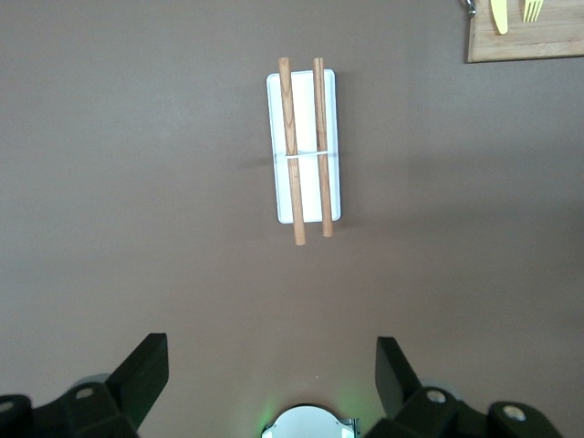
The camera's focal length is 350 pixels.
Question: Which one's nearer, the spot at pixel column 360, row 410 or the spot at pixel column 163, row 174?
Answer: the spot at pixel column 163, row 174

Question: Straight-line distance, the spot at pixel column 113, row 49 to the spot at pixel column 360, row 410, in inches? Round it. Write numbers in words.
Answer: thirty-one inches

Question: Estimate the camera's range to the spot at pixel column 515, row 310. In inches, please. Round it. Write numbers in words.
Answer: twenty-five inches

Question: Depth to the spot at pixel column 322, row 293, please. In inches, please. Round it. Write numbers in words.
Answer: twenty-five inches

Question: In this photo, does the spot at pixel column 383, row 267 lie less than 10 inches from the point the shot was taken from? Reply YES or NO.
Answer: NO

Question: Give me the range from the camera to the spot at pixel column 351, row 189. In inches, please. Round it. Write numbers in words.
Answer: twenty-four inches

Question: what is distance of the spot at pixel column 113, row 49 to the camera
In inches, please. Round it. Write numbers in words.
Answer: twenty-two inches

